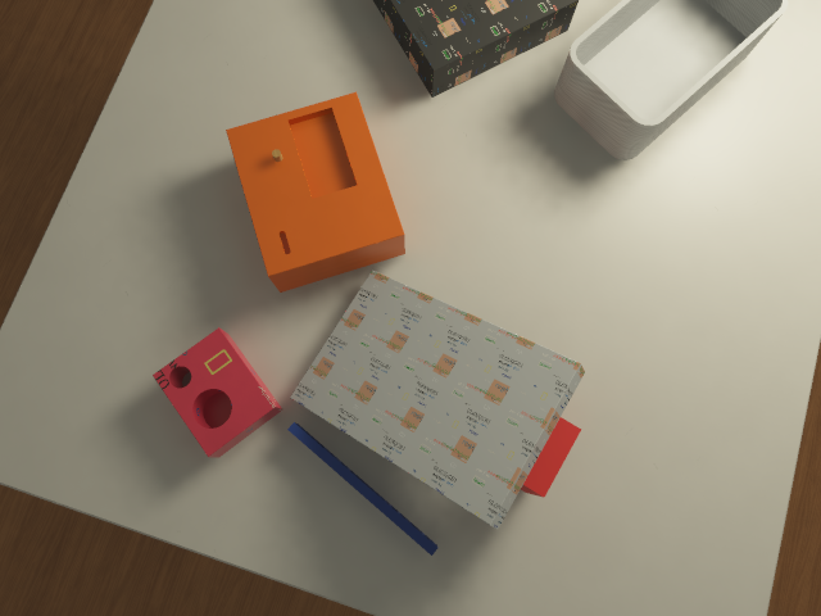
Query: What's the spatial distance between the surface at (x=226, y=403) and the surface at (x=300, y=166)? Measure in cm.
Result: 22.7 cm.
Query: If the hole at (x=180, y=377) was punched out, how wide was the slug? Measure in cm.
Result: 1.9 cm.
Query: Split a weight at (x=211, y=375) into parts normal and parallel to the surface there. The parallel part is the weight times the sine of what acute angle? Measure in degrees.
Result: 0 degrees.
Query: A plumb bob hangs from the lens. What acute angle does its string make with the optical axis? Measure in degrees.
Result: 13 degrees.
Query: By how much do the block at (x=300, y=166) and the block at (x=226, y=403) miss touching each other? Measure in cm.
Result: 6.2 cm.
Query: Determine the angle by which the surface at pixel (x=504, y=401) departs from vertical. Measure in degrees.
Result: 64 degrees.
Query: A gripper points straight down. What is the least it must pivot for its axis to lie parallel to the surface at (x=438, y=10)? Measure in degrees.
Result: 90 degrees.
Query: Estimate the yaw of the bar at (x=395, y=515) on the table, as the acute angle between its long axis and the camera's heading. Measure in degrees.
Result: 51 degrees.
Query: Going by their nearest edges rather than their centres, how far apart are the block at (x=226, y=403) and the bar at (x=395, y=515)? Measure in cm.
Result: 1.9 cm.
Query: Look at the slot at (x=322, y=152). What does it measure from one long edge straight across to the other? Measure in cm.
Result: 4.2 cm.
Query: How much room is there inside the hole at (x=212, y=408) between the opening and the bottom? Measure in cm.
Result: 3.1 cm.
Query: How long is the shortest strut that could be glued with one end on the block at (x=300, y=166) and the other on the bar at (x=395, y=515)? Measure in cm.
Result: 12.5 cm.
